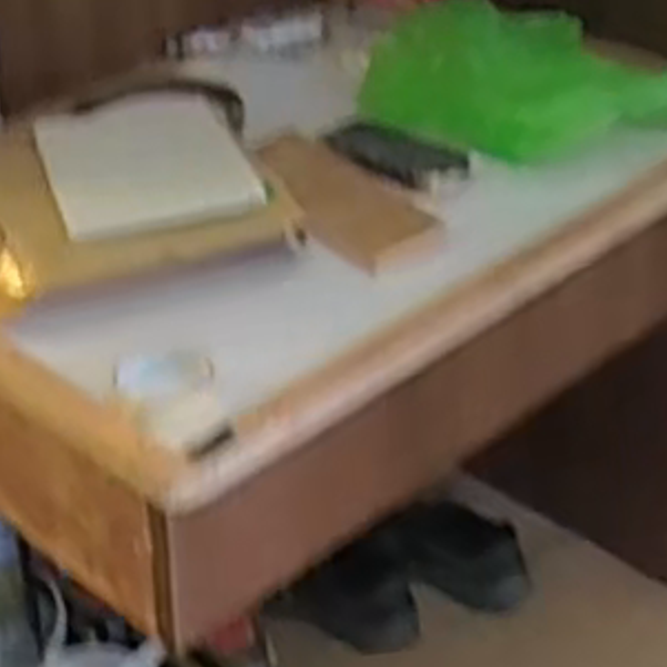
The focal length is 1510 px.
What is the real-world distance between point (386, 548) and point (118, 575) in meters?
0.750

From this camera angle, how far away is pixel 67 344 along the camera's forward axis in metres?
1.209

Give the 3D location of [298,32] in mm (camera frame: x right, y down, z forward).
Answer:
(-40, -341, 1706)

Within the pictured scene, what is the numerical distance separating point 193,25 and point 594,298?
0.584m

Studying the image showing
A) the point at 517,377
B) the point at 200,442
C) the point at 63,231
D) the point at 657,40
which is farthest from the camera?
the point at 657,40

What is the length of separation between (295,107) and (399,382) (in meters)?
0.513

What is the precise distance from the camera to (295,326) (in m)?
1.242

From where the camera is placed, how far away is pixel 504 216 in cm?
140.9

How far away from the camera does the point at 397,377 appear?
1265mm

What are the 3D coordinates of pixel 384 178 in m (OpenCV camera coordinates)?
(0.048, -0.146, 1.423)

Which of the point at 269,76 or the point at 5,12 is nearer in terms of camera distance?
the point at 5,12

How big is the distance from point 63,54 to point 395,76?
1.153 feet

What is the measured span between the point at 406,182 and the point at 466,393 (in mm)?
210

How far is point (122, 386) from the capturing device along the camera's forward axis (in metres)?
1.177

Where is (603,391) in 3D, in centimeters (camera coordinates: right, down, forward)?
(33.5, 7.1, 189.6)

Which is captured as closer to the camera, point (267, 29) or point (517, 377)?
point (517, 377)

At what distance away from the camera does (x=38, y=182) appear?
4.358 feet

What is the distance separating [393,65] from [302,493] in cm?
50.9

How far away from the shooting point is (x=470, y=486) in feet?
6.420

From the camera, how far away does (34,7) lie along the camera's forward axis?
1.537m

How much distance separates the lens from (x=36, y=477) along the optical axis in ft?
4.046

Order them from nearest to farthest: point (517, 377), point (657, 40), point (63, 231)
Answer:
point (63, 231) → point (517, 377) → point (657, 40)

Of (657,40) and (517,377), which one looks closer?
(517,377)
